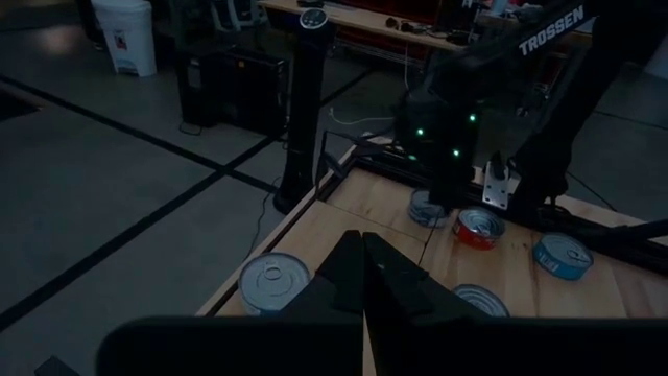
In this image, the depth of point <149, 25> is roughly 10.1 ft.
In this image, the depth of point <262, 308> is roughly 1.3 ft.
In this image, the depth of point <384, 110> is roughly 10.6 ft.
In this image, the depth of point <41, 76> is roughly 9.5 ft.
